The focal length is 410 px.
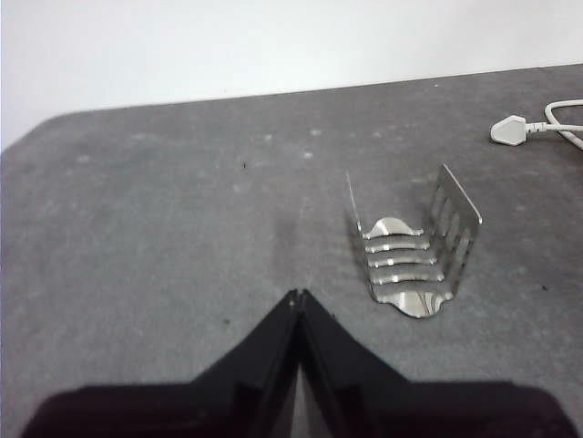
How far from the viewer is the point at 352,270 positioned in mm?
320

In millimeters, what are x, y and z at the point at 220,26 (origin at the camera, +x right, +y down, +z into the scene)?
(-123, -308, 662)

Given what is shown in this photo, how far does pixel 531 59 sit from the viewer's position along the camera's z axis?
72.8cm

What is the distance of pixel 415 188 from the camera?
0.416m

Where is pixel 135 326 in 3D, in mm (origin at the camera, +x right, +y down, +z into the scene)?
(-112, 73, 286)

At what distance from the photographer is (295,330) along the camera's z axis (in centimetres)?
10.9

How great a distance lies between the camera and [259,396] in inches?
2.82

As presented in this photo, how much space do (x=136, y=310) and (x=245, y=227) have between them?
12.0 centimetres

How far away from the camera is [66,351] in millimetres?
272

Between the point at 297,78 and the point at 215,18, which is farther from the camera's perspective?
the point at 297,78

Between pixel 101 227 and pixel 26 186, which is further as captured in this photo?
pixel 26 186

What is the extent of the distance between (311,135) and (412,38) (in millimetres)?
293

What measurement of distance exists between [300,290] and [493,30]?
629 millimetres

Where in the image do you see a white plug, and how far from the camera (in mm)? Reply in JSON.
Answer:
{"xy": [510, 128], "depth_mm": 478}

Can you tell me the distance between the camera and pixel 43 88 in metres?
0.694

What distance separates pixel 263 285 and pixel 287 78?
0.497m

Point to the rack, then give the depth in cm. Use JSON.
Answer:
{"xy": [414, 249], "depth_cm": 33.4}

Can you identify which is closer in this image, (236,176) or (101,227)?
(101,227)

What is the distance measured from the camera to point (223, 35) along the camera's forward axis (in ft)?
2.194
